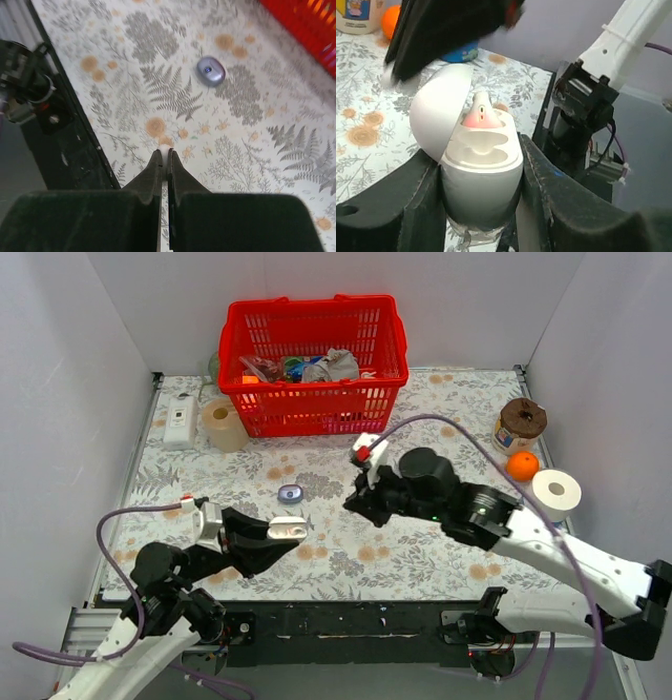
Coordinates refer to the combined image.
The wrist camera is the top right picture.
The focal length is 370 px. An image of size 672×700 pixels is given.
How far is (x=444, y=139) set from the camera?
0.324 feet

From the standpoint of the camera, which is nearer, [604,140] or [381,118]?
[381,118]

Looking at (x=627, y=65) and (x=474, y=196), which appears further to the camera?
(x=627, y=65)

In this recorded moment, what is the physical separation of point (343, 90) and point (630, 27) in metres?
0.457

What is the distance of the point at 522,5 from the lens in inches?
10.10

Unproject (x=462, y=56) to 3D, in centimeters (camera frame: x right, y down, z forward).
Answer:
(-8.4, -14.2, 75.0)

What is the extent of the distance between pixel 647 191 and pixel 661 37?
34.3cm

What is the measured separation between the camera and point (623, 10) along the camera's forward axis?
509mm

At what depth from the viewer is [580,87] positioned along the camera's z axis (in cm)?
53.2

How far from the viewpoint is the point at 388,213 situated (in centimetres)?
7.0

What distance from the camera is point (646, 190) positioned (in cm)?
60.9

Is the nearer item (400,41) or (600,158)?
(400,41)

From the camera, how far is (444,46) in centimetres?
25.5

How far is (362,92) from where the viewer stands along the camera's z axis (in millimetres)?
614

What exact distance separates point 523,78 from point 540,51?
0.388 ft

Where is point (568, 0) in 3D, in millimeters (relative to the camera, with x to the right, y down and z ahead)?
(136, -264, 773)

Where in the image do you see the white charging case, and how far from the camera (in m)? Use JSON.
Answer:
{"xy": [473, 159], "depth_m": 0.100}
